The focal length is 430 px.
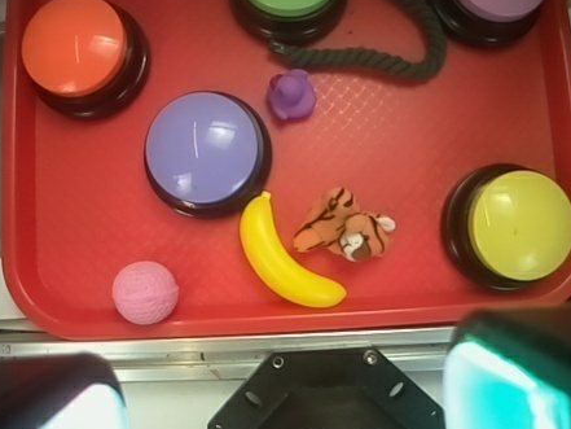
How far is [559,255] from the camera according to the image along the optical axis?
26.8 centimetres

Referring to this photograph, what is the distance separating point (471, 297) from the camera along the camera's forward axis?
292 mm

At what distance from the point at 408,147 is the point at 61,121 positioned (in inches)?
9.77

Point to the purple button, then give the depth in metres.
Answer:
(206, 150), 0.274 metres

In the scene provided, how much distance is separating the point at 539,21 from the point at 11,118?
1.288 feet

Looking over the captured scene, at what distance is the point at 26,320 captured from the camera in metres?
0.290

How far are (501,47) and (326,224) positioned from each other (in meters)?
0.188

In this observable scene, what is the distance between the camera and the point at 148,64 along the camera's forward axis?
30.4cm

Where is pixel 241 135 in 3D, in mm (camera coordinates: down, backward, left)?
(-51, -276, 28)

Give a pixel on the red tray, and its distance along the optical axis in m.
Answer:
(79, 300), 0.289 m

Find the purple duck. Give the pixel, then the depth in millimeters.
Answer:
[290,96], 283 millimeters

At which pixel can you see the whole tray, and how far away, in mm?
[79, 188], 297 mm

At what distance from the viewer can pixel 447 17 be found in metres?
0.300

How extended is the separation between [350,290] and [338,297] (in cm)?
1.2

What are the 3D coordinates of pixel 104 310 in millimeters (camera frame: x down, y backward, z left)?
(65, -288, 124)

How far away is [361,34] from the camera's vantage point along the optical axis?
0.310 m

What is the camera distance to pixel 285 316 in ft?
0.930

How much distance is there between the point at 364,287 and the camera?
0.293 m
